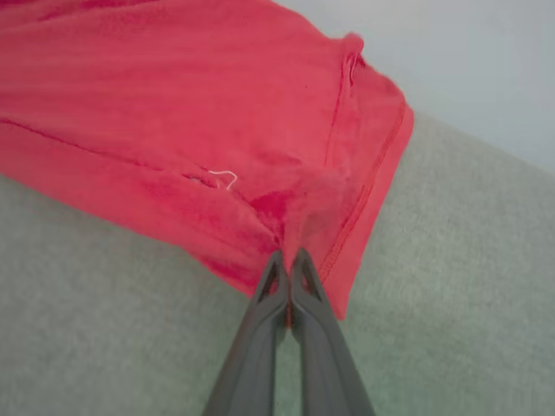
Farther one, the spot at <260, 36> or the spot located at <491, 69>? spot located at <491, 69>
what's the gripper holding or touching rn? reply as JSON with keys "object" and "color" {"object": "cloth", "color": "red"}
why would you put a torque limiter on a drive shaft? It slips or disconnects when the load gets too high, protecting the motor and gears from damage.
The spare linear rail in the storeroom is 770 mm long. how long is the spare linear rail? 770 mm
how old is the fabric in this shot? Can't tell its age from a photo.
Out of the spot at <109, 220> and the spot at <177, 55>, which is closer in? spot at <109, 220>
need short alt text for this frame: A gripper's grey fingers meet at the edge of a piece of fabric lying on a pale surface.
